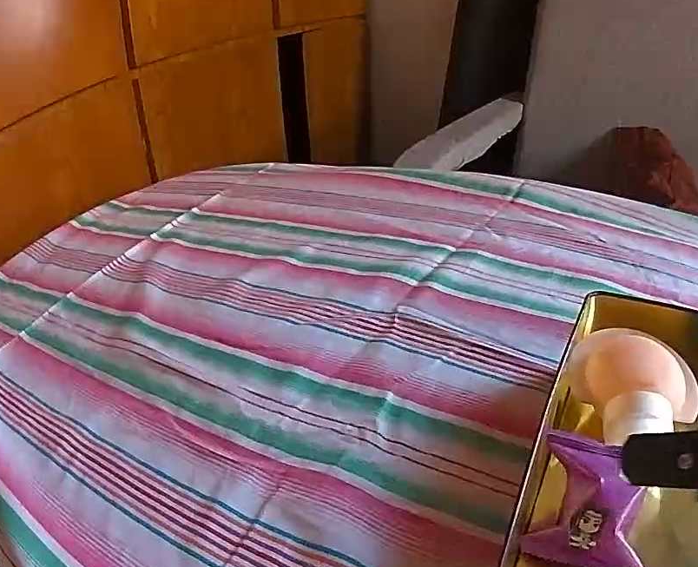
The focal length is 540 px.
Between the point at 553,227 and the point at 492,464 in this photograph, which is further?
the point at 553,227

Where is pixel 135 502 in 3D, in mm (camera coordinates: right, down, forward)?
(-121, 108, 258)

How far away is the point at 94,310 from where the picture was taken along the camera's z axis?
1.478 feet

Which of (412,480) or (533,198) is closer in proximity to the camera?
(412,480)

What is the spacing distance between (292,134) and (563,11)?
2.065ft

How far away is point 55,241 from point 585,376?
2.103 ft

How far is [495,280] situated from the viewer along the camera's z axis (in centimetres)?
39.3

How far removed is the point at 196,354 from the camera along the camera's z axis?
36.5cm

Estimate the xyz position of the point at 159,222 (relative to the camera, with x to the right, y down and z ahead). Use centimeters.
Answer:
(-22.1, -8.0, 59.7)

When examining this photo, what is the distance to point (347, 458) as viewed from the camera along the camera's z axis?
0.869 ft

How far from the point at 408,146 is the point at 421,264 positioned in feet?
3.50

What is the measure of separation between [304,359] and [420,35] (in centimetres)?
117.8

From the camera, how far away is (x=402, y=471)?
25.2 centimetres

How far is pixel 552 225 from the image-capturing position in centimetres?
46.7

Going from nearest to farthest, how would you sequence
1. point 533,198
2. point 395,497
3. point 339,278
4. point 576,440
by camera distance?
point 576,440, point 395,497, point 339,278, point 533,198

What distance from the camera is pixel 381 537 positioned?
0.22 m

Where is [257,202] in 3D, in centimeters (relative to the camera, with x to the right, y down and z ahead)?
(-10.4, -9.3, 59.3)

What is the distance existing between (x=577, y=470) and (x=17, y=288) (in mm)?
594

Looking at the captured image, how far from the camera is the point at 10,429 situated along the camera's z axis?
330 millimetres

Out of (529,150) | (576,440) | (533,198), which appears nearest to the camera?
(576,440)

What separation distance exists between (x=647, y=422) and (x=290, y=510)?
0.18 m

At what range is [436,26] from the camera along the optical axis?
1237mm
